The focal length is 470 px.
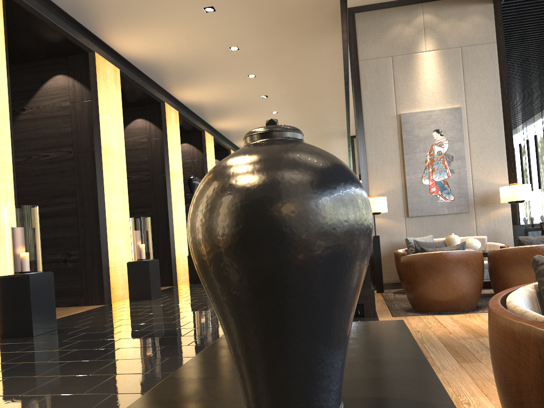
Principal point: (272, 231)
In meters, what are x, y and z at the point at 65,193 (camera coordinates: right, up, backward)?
(-3.40, 0.63, -7.74)

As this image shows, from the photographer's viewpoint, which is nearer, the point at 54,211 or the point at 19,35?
the point at 19,35

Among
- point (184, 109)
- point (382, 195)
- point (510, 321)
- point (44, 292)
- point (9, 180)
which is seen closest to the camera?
point (510, 321)

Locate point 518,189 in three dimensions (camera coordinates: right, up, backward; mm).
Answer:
(3197, 543, -6093)

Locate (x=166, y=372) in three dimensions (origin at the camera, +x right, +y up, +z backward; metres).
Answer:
(-0.69, -0.92, -3.08)

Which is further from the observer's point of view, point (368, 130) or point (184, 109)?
point (184, 109)

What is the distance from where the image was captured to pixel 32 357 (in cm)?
389

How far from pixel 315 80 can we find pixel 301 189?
10574 mm

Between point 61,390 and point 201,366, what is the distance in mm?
2156

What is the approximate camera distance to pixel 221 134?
15089 mm

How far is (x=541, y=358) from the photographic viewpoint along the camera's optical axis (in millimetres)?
1161

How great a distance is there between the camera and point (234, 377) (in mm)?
1011

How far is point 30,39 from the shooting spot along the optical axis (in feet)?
23.2

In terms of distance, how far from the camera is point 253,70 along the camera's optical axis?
32.0ft

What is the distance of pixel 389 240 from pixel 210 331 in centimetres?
339

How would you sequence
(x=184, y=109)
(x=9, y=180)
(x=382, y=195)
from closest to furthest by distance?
(x=9, y=180), (x=382, y=195), (x=184, y=109)

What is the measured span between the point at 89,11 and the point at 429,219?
19.1 feet

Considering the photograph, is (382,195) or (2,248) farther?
(382,195)

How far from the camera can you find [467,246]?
545cm

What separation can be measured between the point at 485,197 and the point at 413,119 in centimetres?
150

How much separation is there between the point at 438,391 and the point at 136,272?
7487 mm

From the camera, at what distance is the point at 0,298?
16.3 feet

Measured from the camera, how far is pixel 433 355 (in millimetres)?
3037
